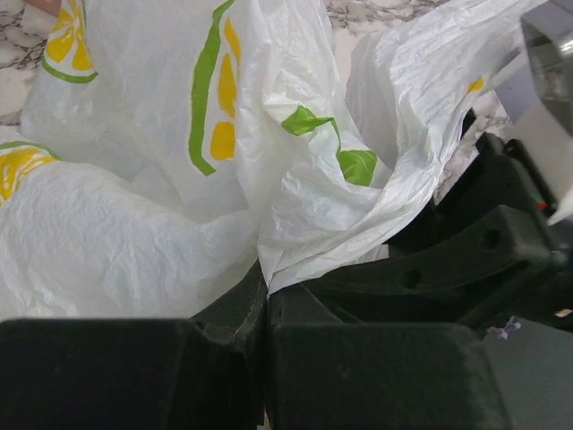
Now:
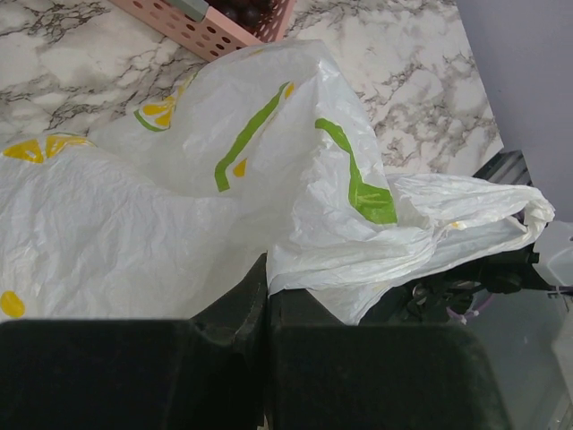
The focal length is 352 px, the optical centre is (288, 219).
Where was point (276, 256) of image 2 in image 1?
moved
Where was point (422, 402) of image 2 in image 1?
on the gripper
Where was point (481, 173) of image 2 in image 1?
hidden
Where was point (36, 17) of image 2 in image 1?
[26, 53]
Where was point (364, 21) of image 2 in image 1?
[355, 31]
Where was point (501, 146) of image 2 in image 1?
hidden
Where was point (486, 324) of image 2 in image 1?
[533, 338]
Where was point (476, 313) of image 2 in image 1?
[519, 325]
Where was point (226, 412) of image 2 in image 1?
on the gripper
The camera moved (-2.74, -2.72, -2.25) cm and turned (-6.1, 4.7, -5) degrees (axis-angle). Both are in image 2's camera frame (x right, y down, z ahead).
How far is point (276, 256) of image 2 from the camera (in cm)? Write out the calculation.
In image 1: it moved, so can't triangulate
Estimated depth: about 10.7 cm
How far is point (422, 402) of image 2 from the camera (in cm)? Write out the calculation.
In image 1: it moves with the camera, so can't triangulate
Estimated depth: about 3.0 cm
